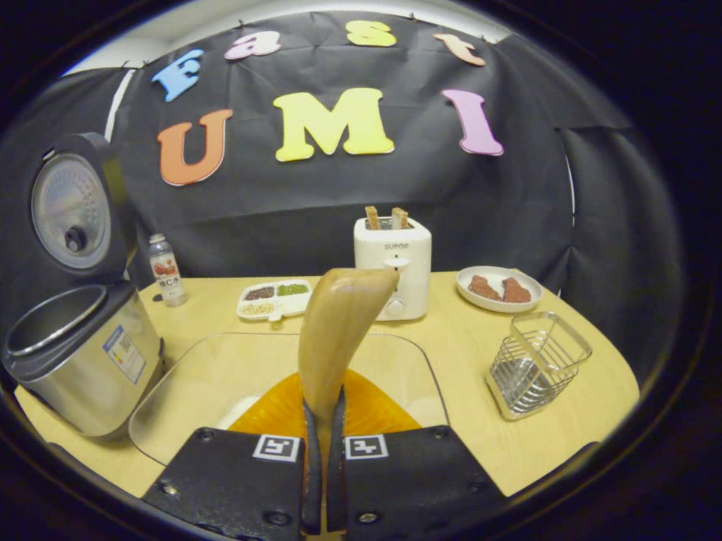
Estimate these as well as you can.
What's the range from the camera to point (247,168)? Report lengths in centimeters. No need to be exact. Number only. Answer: 61
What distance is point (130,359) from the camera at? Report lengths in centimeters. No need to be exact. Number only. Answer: 15
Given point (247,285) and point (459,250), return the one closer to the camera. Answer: point (247,285)
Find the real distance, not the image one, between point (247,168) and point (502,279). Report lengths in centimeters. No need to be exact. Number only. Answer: 79
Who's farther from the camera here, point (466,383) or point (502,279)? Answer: point (502,279)
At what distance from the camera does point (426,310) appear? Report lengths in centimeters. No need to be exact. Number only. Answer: 42
